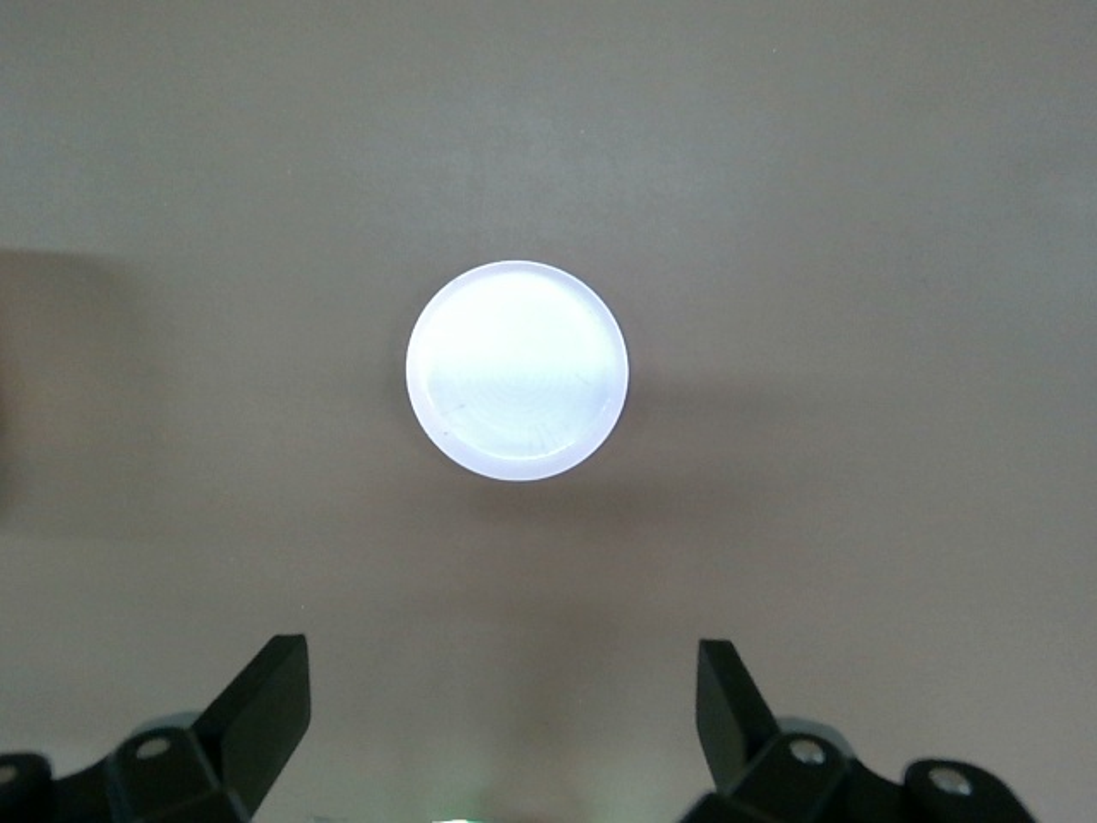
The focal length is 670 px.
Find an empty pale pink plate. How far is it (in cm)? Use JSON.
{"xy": [518, 371], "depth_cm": 56.8}
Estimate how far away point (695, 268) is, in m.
0.55
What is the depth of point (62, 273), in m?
0.56
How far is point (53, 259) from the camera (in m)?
0.56
